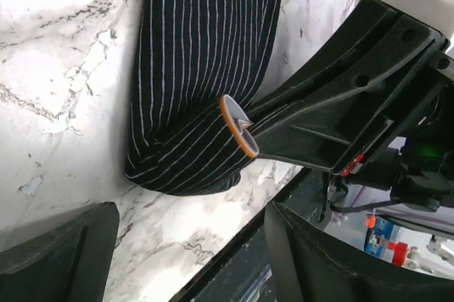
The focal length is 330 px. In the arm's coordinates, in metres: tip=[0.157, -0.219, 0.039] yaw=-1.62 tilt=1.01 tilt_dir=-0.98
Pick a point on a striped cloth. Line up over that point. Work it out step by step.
Striped cloth: pixel (211, 12)
Spot straight below the gripper: (140, 192)
Error right in the picture ≈ 0.046 m
Error up in the picture ≈ 0.086 m
Picture right, in the arm's axes = (cos(yaw), sin(yaw)) = (cos(-1.62), sin(-1.62)) = (-0.049, -0.999)
Picture up, in the arm's axes = (-sin(yaw), cos(yaw)) = (0.999, -0.049)
Move = error right × picture right + error up × picture up = 0.046 × (-0.049, -0.999) + 0.086 × (0.999, -0.049) = (0.084, -0.050) m
Goal = tip + move = (0.157, -0.219) + (0.084, -0.050) = (0.241, -0.269) m
Distance to move = √(0.084² + (-0.050)²) = 0.098 m
Already lined up (within 0.02 m)? 0.098 ≥ 0.02, so no
